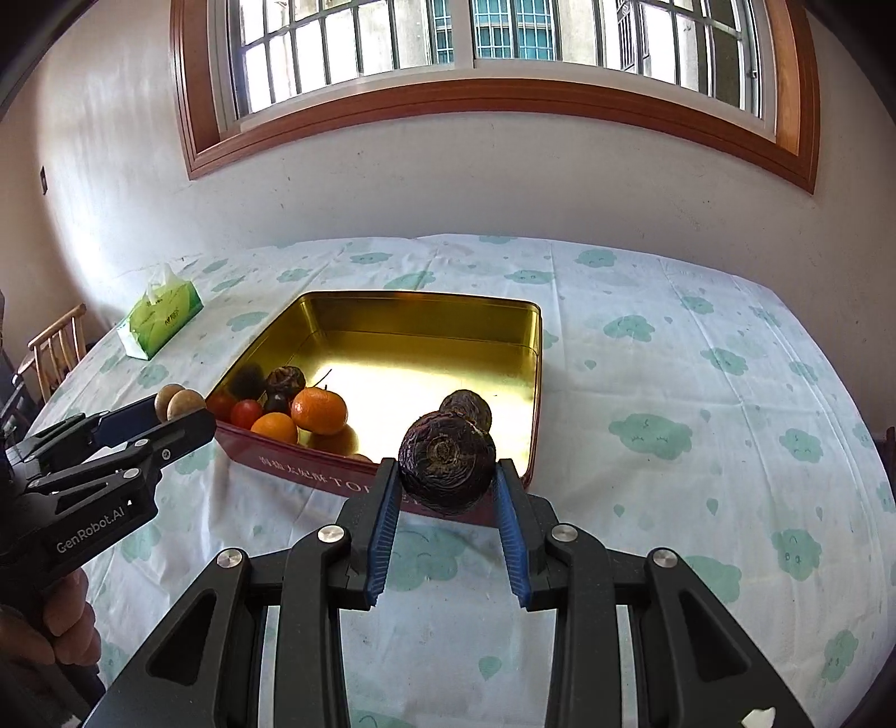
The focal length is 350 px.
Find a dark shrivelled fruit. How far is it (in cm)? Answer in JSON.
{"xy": [446, 458], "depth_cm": 11.2}
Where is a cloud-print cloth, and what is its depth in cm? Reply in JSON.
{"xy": [698, 425], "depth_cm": 22.8}
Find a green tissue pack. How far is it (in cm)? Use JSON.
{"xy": [169, 304], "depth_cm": 38.1}
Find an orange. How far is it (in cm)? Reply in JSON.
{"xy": [275, 425], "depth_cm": 22.0}
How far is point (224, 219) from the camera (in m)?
0.739
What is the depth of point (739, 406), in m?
0.237
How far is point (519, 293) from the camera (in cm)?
39.1
